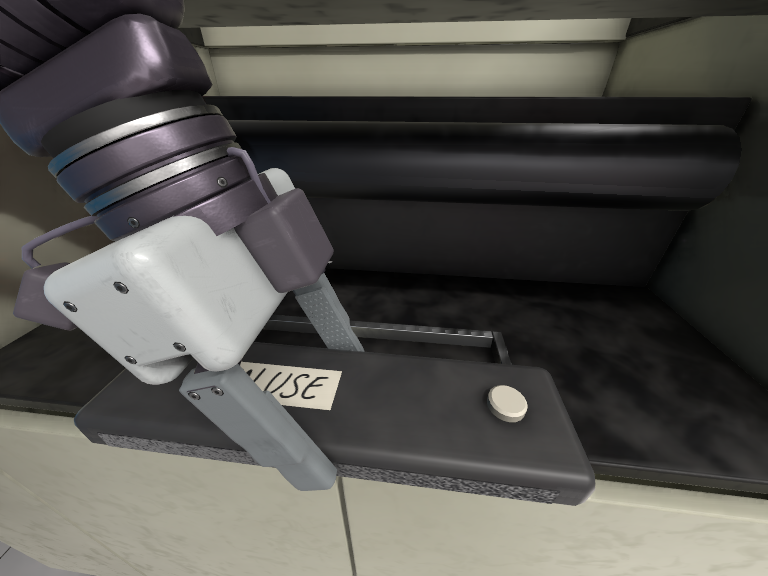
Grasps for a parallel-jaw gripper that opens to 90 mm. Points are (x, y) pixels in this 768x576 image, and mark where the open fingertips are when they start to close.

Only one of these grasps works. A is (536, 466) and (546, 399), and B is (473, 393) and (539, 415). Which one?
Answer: B

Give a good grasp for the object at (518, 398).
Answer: [[470, 389], [544, 425]]

